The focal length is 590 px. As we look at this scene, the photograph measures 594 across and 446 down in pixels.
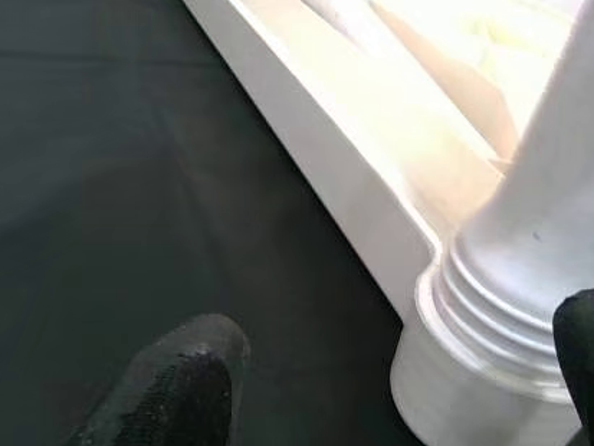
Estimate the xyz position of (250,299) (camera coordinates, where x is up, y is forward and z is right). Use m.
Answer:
(-0.029, 0.219, -0.017)

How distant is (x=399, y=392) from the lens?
0.179 m

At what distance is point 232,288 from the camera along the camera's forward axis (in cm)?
22.3

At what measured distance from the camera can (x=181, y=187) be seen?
272 mm

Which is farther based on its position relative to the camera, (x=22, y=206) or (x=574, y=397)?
(x=22, y=206)

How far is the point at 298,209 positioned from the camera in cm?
26.9

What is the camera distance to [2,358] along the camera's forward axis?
185 millimetres

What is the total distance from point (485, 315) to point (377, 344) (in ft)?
0.236

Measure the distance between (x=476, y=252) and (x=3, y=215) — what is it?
7.31 inches

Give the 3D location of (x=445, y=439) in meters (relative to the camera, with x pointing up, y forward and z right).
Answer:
(-0.064, 0.166, 0.044)

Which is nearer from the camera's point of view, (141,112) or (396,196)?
(396,196)

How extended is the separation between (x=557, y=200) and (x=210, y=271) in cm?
13.9

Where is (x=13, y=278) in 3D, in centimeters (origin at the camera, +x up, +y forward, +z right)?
(-2.0, 21.4, -9.8)

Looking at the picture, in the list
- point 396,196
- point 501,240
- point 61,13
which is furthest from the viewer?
point 61,13

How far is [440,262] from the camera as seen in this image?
0.162 metres

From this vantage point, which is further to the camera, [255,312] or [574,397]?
[255,312]

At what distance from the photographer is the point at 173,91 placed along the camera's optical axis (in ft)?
1.150

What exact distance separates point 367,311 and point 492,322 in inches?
3.31

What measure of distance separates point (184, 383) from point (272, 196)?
0.201 m

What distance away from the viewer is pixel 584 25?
0.116 m

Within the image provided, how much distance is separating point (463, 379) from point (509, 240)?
0.039 metres

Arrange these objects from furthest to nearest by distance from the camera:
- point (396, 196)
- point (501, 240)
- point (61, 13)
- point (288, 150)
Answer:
1. point (61, 13)
2. point (288, 150)
3. point (396, 196)
4. point (501, 240)

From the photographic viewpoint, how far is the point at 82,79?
34.5 cm
